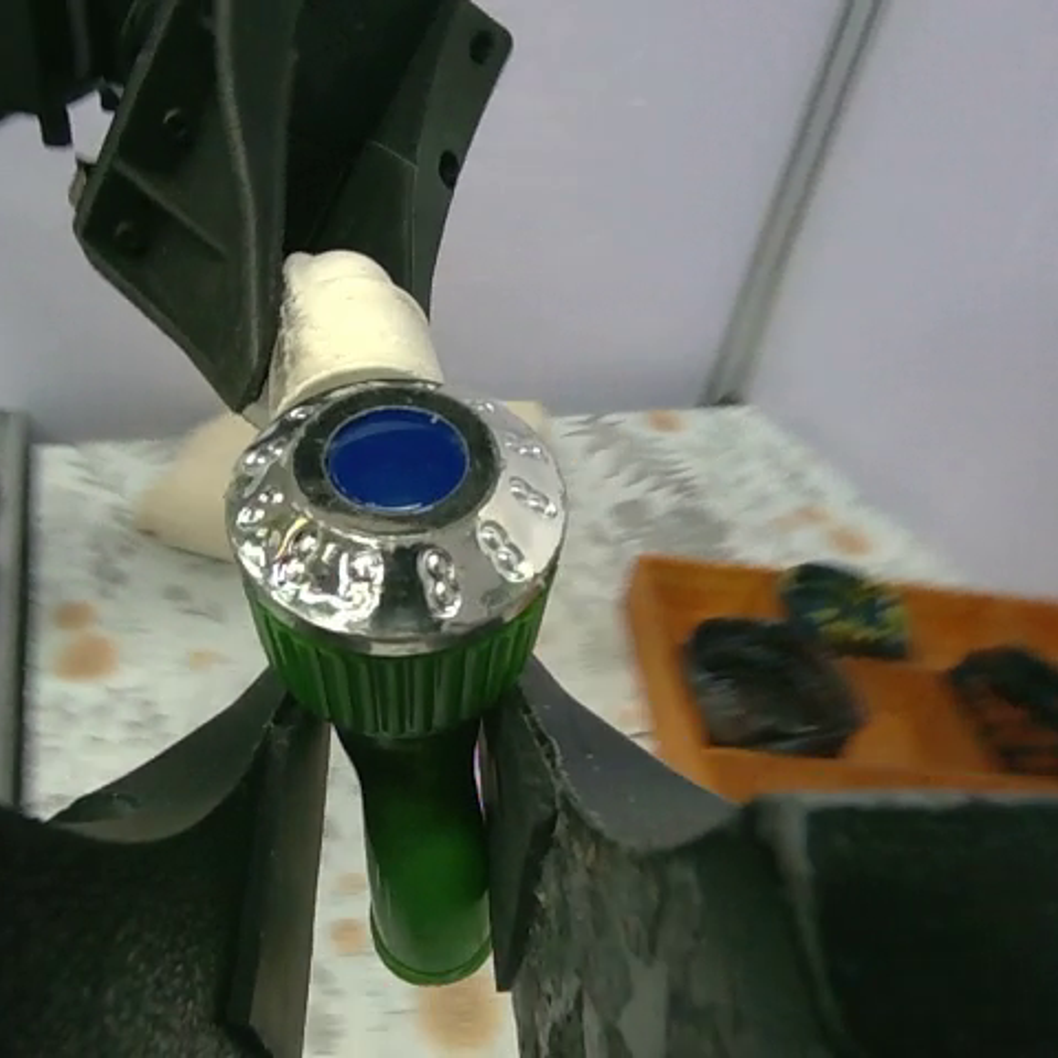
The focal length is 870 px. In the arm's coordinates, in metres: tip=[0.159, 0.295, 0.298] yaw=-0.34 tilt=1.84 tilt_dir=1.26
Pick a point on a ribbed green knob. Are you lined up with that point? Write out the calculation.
Ribbed green knob: pixel (397, 516)
Where the gripper would land, going straight down: below the image
Gap right in the image ≈ -0.006 m
Gap up in the image ≈ -0.034 m, ignoring height (the point only appears above the landing spot because of the viewpoint)
Image right, in the arm's axes = (cos(yaw), sin(yaw)) = (cos(-0.34), sin(-0.34)) = (0.943, -0.333)
Image up, in the arm's axes = (-sin(yaw), cos(yaw)) = (0.333, 0.943)
Move = gap right × image right + gap up × image up = -0.006 × (0.943, -0.333) + (-0.034) × (0.333, 0.943) = (-0.017, -0.030) m
New position = tip + move = (0.159, 0.295) + (-0.017, -0.030) = (0.142, 0.265) m
Length of the move = √((-0.017)² + (-0.030)²) = 0.034 m
Lined up (within 0.02 m)? 0.034 ≥ 0.02, so no
